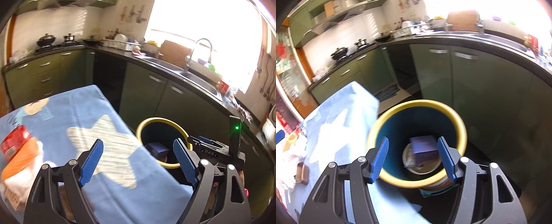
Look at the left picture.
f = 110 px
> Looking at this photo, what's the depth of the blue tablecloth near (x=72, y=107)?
The depth is 328 mm.
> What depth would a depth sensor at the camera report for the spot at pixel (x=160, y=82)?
Roughly 738 mm.
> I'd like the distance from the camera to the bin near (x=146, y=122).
The bin near (x=146, y=122) sits about 433 mm away.
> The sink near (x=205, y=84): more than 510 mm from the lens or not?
yes
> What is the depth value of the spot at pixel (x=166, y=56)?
Looks like 1074 mm.
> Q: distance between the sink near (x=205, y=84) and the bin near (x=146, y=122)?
Somewhere around 814 mm.
